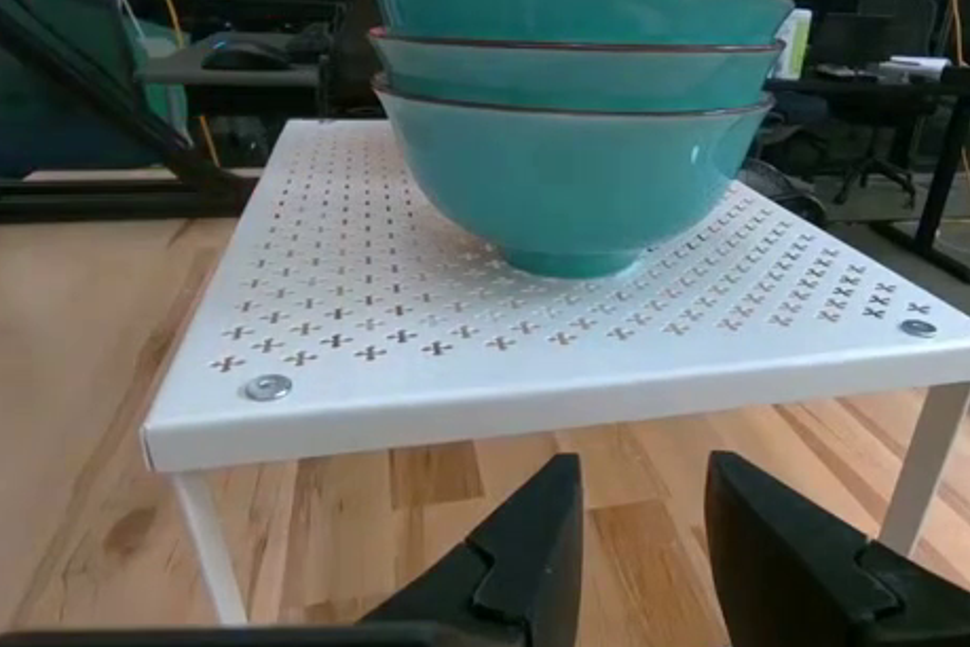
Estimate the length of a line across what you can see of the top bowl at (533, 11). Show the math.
Physical span ≈ 10.5 cm
Edge pixels: (381, 12), (789, 12)
Span in pixels = 789 - 381 = 408 px
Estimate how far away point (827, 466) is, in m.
0.36
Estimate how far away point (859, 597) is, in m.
0.06
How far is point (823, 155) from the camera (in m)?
3.51
